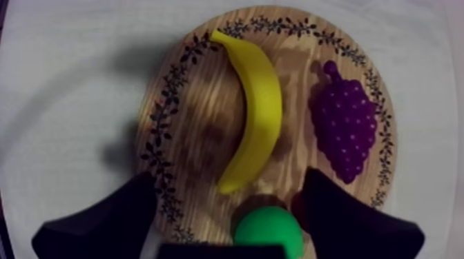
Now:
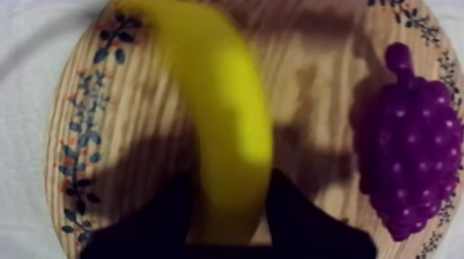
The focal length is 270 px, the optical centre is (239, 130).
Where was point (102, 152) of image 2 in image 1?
[178, 109]
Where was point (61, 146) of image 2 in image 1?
[154, 103]
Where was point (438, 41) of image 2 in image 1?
[364, 63]
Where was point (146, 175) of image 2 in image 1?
[200, 124]
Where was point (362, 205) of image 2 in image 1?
[320, 159]
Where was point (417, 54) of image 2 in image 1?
[349, 71]
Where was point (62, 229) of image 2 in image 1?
[141, 156]
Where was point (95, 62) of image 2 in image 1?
[181, 61]
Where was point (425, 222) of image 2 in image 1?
[362, 166]
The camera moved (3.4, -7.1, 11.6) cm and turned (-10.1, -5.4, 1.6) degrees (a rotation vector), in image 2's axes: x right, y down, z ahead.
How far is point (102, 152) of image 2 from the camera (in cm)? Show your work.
Match in image 1: (178, 109)
Lens distortion: too large to triangulate
Depth by eye ~ 12.0 cm
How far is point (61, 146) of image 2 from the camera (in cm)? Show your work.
Match in image 1: (154, 103)
Lens distortion: too large to triangulate
Depth by eye ~ 11.2 cm
